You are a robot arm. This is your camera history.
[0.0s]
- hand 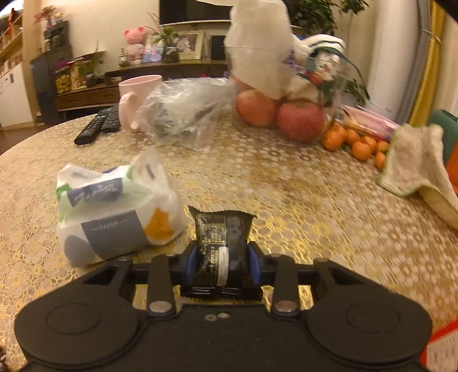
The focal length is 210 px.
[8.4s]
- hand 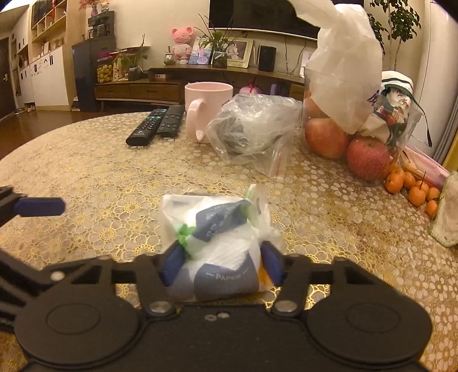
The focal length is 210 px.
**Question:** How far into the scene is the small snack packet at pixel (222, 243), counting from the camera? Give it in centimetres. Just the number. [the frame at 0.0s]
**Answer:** 12.8

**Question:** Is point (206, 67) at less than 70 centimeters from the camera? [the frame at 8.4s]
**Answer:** no

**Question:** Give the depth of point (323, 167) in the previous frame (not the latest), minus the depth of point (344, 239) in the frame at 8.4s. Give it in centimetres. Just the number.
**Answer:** 7.8

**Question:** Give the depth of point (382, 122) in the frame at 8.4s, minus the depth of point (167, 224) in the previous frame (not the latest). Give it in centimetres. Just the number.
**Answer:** 8.4

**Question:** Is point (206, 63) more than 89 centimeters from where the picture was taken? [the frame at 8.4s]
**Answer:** yes

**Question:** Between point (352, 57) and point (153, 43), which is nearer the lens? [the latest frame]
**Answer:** point (352, 57)

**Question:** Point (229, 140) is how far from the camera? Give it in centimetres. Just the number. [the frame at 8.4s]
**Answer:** 29.4

